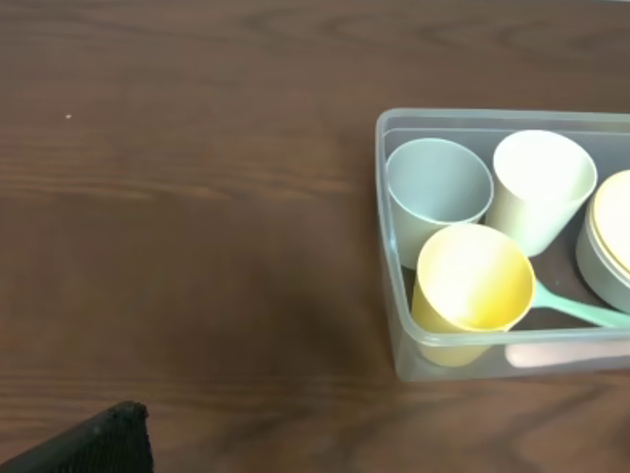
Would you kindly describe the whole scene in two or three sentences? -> A clear plastic container sits on a dark brown wooden surface, towards the right of the view. Inside it are several pale and yellow cups, round stacked items and a mint-green utensil. Part of a dark object, probably the gripper, shows at the lower left corner.
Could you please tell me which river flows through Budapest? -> The Danube
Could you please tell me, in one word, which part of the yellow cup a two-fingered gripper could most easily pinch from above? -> Rim
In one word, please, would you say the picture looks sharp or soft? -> Soft
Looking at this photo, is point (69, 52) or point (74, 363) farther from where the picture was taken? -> Point (69, 52).
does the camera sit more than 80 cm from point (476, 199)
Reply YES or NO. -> NO.
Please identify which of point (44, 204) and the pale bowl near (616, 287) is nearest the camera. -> The pale bowl near (616, 287).
